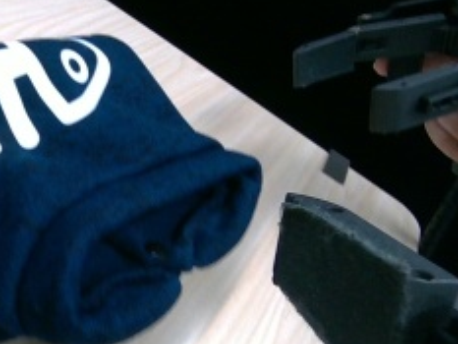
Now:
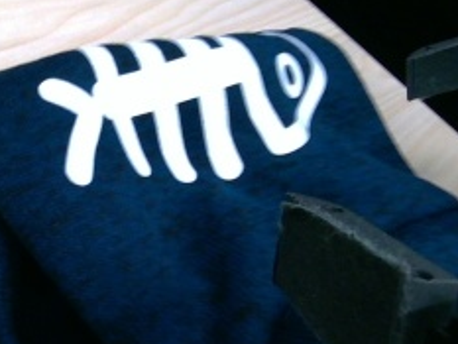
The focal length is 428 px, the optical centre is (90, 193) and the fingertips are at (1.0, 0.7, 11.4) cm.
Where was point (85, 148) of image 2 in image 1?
out of view
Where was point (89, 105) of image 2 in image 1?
out of view
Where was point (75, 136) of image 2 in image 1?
out of view
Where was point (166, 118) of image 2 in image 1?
out of view
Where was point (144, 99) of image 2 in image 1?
out of view
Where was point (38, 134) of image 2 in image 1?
out of view
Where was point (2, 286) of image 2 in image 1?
out of view
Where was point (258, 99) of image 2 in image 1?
[44, 84]
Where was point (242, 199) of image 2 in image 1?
[42, 160]
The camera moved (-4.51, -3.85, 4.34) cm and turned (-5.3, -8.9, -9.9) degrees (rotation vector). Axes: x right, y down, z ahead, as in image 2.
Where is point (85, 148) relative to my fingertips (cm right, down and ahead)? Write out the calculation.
Same point in image 1: out of view, so can't triangulate
Estimated depth ≈ 13.8 cm
Right of the camera = (x - centre x) * depth / focal length = (85 - 90) * 13.8 / 428 = -0.2 cm
Down from the camera = (y - centre y) * depth / focal length = (148 - 193) * 13.8 / 428 = -1.5 cm
From the fingertips = (right, down, depth) - fingertips = (-0.2, -1.5, 13.8) - (1.0, 0.7, 11.4) = (-1.2, -2.2, 2.4) cm
Between the fingers? no
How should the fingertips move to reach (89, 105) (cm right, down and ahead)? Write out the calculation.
Same point in image 1: out of view, so can't triangulate
Estimated depth ≈ 14.6 cm
Right of the camera = (x - centre x) * depth / focal length = (89 - 90) * 14.6 / 428 = 0.0 cm
Down from the camera = (y - centre y) * depth / focal length = (105 - 193) * 14.6 / 428 = -3.0 cm
From the fingertips = (right, down, depth) - fingertips = (0.0, -3.0, 14.6) - (1.0, 0.7, 11.4) = (-1.0, -3.7, 3.2) cm
Between the fingers? no
